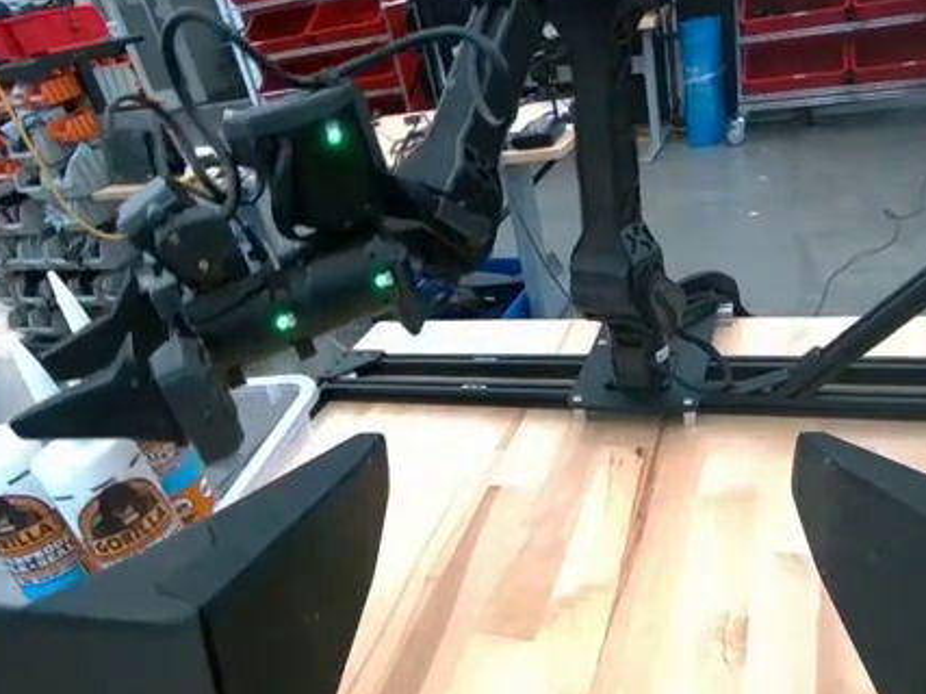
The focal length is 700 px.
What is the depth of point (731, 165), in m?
4.14
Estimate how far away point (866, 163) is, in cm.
377.0
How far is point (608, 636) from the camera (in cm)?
47.7
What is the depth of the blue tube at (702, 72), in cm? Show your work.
True size: about 76.4 cm
Opposite edges: (700, 19), (707, 146)
Size in the image = sqrt((707 - 700)^2 + (146 - 19)^2) = 127 px
Distance = focal length * true size / size in the image = 700 * 76.4 / 127 = 421.1 cm
